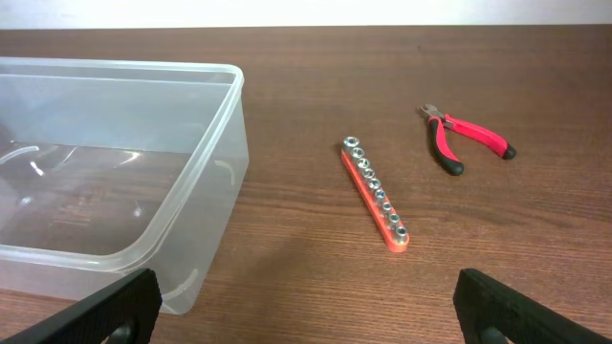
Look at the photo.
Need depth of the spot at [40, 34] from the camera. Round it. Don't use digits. Sixty centimetres.
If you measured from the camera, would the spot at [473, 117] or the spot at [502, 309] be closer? The spot at [502, 309].
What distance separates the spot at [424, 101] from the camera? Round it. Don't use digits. Thirty-nine centimetres.
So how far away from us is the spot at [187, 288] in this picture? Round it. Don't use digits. Twenty-one centimetres.
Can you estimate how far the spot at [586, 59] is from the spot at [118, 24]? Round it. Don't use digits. Seventy-nine centimetres.
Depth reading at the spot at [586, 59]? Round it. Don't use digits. Forty-four centimetres.
